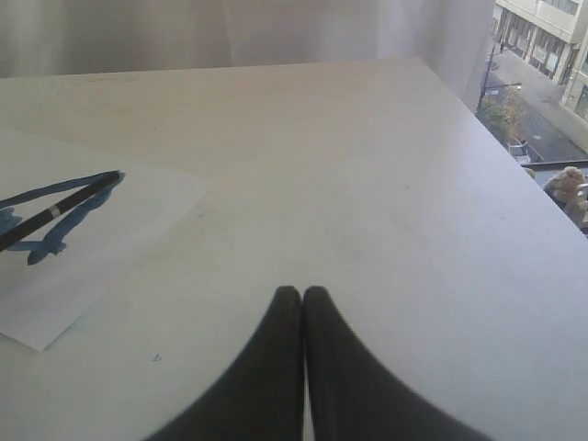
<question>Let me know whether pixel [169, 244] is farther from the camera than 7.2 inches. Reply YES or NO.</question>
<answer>YES</answer>
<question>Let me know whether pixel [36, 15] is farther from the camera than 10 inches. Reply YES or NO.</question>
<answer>YES</answer>
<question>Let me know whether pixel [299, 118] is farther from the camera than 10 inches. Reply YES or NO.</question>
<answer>YES</answer>
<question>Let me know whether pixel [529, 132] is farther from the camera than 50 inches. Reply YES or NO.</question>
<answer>YES</answer>
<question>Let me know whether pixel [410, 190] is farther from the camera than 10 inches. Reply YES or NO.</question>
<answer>YES</answer>
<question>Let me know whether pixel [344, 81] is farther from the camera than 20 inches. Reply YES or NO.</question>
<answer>YES</answer>
